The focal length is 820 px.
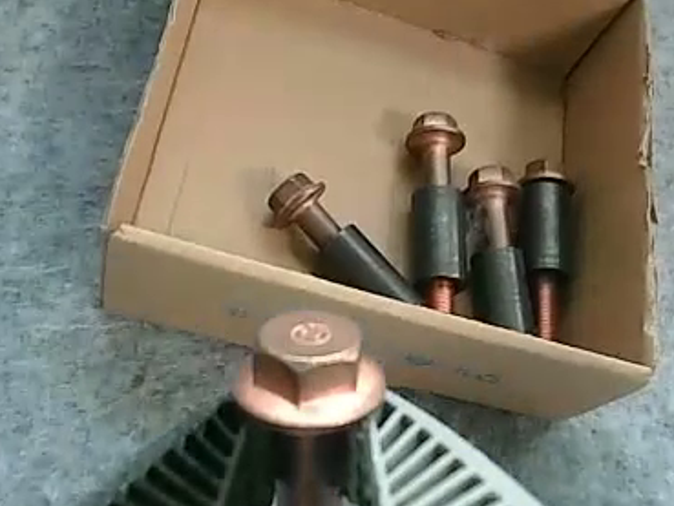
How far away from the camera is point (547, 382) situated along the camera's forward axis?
0.775 feet

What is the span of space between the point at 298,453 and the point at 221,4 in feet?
0.73

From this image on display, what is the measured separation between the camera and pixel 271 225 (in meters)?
0.27

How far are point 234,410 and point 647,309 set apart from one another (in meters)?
0.16

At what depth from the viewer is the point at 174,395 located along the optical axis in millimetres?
236

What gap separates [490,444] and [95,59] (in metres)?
0.18

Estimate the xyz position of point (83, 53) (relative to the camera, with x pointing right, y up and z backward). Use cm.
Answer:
(-8.5, 6.6, -27.9)

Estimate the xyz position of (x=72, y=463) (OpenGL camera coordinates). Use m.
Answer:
(-0.071, -0.056, -0.221)

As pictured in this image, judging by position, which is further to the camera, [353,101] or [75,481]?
[353,101]

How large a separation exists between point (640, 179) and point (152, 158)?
6.04 inches

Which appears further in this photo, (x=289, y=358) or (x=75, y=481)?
(x=75, y=481)

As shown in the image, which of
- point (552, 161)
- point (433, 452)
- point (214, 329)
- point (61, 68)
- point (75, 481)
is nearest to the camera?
point (433, 452)

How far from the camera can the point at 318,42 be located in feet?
1.00

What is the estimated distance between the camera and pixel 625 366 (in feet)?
0.73

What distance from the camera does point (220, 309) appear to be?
0.23 meters

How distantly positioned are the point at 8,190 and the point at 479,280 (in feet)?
0.49

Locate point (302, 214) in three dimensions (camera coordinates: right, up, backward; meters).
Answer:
(-0.011, 0.012, -0.257)

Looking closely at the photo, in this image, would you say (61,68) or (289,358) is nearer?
(289,358)

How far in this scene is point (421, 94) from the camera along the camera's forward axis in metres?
0.31

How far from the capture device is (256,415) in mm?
115

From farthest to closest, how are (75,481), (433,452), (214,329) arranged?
(214,329) → (75,481) → (433,452)

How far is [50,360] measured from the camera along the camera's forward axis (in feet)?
0.76
